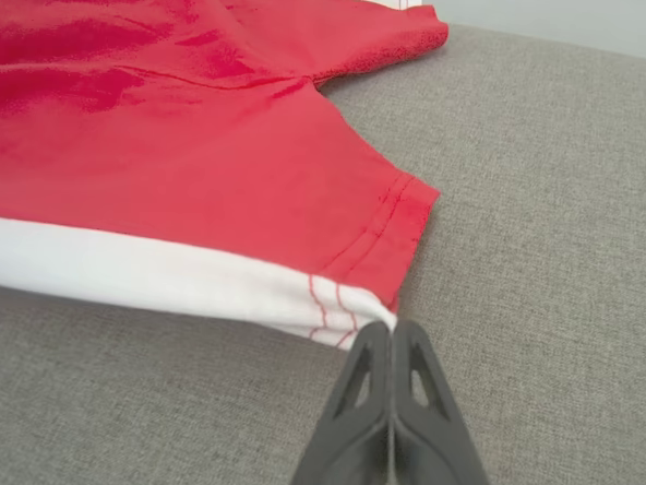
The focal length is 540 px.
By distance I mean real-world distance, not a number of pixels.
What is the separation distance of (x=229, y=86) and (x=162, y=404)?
0.161m

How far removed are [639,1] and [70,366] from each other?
491mm

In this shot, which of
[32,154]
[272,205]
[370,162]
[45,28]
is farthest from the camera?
[45,28]

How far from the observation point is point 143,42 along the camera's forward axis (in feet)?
0.997

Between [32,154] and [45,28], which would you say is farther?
[45,28]

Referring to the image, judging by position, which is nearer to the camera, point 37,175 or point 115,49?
point 37,175

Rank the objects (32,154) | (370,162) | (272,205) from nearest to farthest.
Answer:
(272,205) → (370,162) → (32,154)

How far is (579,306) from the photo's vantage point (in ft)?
0.616

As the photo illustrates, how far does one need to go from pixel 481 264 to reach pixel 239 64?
16.5cm

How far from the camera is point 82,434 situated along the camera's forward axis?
18.1 cm

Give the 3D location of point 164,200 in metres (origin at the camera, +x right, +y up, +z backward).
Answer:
(-0.058, 0.015, -0.210)

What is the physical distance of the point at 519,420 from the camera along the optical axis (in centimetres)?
16.4

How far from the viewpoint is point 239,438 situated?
0.172 meters

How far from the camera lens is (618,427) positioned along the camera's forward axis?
0.519 ft

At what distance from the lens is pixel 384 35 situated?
0.306 metres

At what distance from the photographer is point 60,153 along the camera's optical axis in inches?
9.87

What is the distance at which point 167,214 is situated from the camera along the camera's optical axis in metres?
0.202

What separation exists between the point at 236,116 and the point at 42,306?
11.5 cm

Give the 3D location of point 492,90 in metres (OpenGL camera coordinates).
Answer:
(0.093, 0.084, -0.288)

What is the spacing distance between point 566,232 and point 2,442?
0.218 metres

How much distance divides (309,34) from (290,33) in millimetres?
11

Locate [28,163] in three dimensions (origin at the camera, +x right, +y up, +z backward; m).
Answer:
(-0.122, 0.033, -0.245)

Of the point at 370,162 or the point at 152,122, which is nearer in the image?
the point at 370,162
